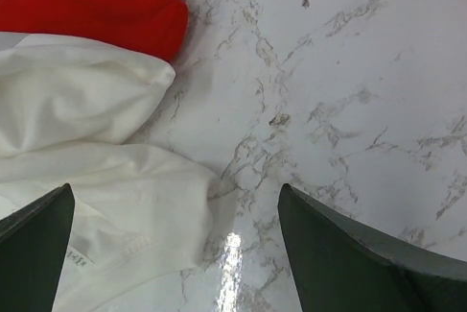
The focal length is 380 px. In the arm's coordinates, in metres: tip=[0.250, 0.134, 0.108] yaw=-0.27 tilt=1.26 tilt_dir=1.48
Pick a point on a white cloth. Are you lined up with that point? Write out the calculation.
White cloth: at (10, 117)
Going straight down, the gripper lands at: (252, 226)
Gap right in the picture ~ -0.124 m
Gap up in the picture ~ 0.067 m
Picture right, in the arm's axes = (cos(yaw), sin(yaw)) = (cos(-0.27), sin(-0.27)) = (0.964, -0.267)
Picture up, in the arm's axes = (-sin(yaw), cos(yaw)) = (0.267, 0.964)
Move = gap right * picture right + gap up * picture up = -0.124 * (0.964, -0.267) + 0.067 * (0.267, 0.964) = (-0.102, 0.098) m
Goal = tip + move = (0.250, 0.134) + (-0.102, 0.098) = (0.148, 0.232) m
Length of the move = sqrt((-0.102)**2 + 0.098**2) = 0.141 m
Lined up (within 0.02 m)? 0.141 >= 0.02, so no
